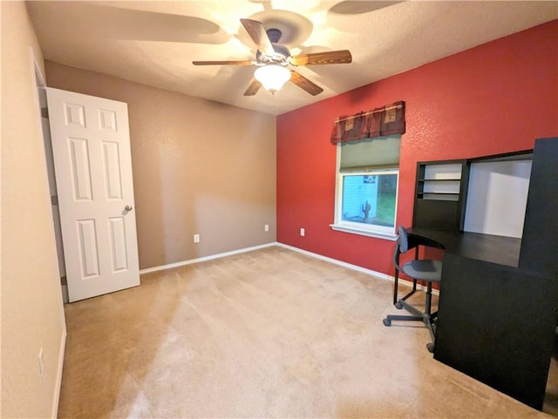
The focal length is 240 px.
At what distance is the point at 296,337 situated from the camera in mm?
1889

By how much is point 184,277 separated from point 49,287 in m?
1.61

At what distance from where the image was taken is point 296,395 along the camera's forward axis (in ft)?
4.51

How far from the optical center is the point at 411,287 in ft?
9.08

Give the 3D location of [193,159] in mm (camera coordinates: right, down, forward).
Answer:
(-1246, -728, 3467)

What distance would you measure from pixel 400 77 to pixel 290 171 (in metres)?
2.06

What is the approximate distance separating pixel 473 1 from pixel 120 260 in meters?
3.89

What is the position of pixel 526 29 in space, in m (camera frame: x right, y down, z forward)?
(1.99, -1.45, 1.90)

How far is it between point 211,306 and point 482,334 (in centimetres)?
214

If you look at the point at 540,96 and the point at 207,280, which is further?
the point at 207,280

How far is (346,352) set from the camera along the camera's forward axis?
172 centimetres

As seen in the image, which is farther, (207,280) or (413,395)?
(207,280)

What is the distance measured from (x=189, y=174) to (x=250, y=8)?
7.50ft

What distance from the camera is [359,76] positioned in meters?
2.73

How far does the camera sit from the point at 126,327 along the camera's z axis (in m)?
2.01

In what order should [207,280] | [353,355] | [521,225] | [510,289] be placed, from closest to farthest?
[510,289], [353,355], [521,225], [207,280]

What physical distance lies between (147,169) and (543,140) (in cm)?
362

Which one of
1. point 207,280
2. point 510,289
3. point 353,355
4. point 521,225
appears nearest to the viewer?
point 510,289

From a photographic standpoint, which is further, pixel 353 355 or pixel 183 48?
pixel 183 48

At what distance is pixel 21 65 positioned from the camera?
135cm

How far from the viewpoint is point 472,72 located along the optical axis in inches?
86.8

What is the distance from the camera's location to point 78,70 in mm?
2539

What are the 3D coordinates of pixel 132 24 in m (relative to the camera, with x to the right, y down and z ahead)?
(-1.14, -1.44, 1.85)
